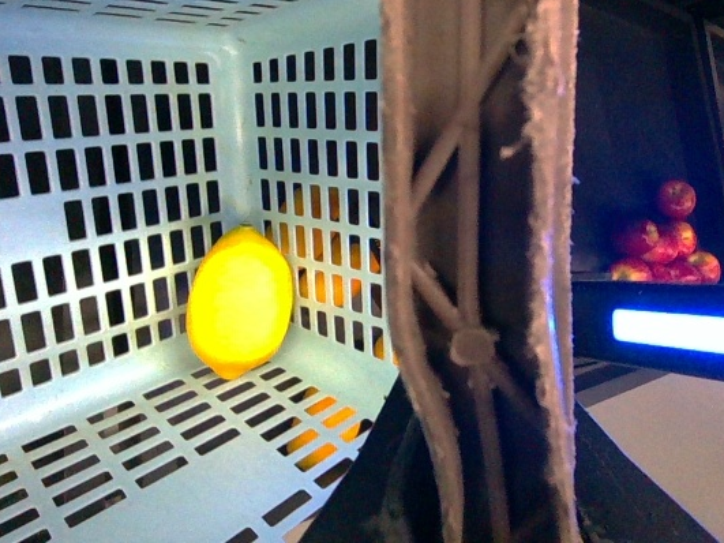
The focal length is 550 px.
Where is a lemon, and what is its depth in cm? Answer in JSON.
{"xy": [239, 311], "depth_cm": 32.2}
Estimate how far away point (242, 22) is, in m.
0.306
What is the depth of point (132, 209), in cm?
31.0
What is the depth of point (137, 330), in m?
0.318
